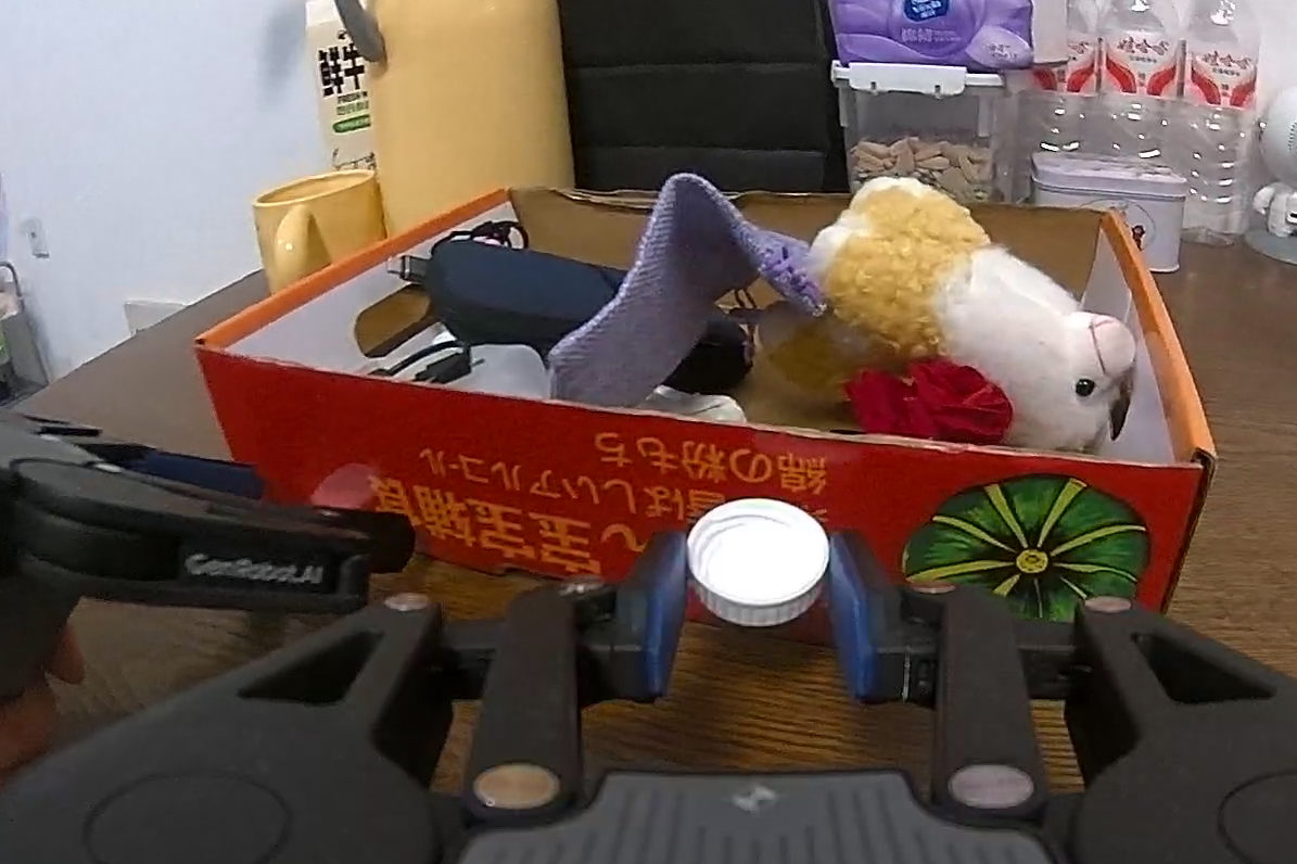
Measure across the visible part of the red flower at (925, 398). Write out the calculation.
True size ≈ 5.3 cm
Edges: (844, 390), (1011, 407)
Size in pixels = √((1011 - 844)² + (407 - 390)²) = 168 px
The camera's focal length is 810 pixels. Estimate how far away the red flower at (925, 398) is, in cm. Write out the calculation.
Distance = focal length · true size / size in pixels = 810 · 5.3 / 168 = 25.6 cm
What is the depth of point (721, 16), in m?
0.528
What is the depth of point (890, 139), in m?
0.511
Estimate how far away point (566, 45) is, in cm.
57.9
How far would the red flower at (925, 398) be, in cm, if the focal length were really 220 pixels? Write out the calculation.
Distance = focal length · true size / size in pixels = 220 · 5.3 / 168 = 6.9 cm
